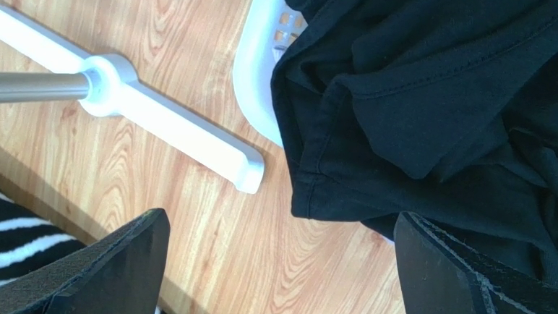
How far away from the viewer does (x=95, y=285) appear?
91 mm

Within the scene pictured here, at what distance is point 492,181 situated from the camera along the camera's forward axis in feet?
0.691

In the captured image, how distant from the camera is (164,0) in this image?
420 millimetres

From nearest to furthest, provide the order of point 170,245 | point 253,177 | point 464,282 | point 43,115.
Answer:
point 464,282 < point 253,177 < point 170,245 < point 43,115

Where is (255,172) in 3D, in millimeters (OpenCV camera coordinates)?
(-19, 13, 385)

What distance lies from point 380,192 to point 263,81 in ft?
0.325

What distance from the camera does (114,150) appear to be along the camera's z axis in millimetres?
487

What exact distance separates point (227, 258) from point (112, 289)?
355 millimetres

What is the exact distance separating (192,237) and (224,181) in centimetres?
7.4

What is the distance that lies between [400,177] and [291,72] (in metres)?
0.074

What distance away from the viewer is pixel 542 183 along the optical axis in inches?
7.91

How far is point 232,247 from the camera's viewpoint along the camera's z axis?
0.442m

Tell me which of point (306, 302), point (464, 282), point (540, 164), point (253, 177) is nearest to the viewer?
point (464, 282)

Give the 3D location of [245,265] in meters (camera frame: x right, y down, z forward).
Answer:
(-0.031, 0.101, 0.440)

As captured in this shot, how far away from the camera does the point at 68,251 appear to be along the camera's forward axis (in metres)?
0.478

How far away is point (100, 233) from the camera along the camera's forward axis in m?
0.523

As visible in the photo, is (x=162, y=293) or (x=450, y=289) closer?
(x=450, y=289)

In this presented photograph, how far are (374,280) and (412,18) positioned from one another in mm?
249

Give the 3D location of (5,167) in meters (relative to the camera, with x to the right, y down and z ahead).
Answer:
(-0.338, 0.013, 0.580)

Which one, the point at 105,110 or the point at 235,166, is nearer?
the point at 235,166

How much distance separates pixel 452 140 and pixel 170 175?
318 mm

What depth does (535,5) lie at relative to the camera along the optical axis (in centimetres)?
16.9

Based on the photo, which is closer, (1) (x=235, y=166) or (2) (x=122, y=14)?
(1) (x=235, y=166)
